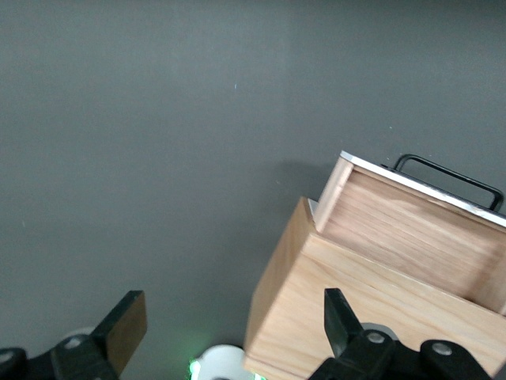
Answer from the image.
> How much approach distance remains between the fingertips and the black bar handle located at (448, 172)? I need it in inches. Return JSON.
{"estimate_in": 11.1}
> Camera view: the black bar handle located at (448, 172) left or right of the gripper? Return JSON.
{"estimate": "right"}
